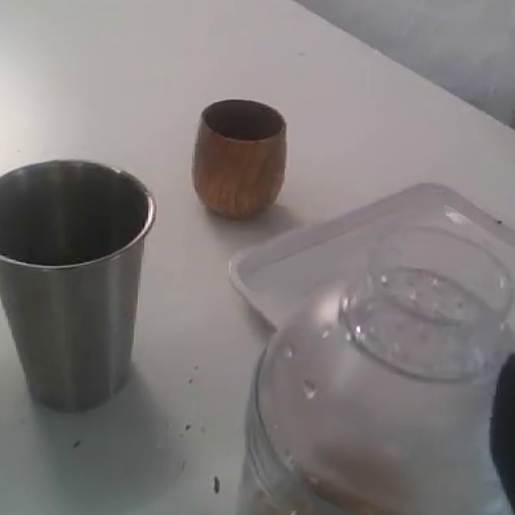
Horizontally, the wooden cup is offset from the gripper to the right.
Along where the gripper points, the separation between its tips and the wooden cup is 381mm.
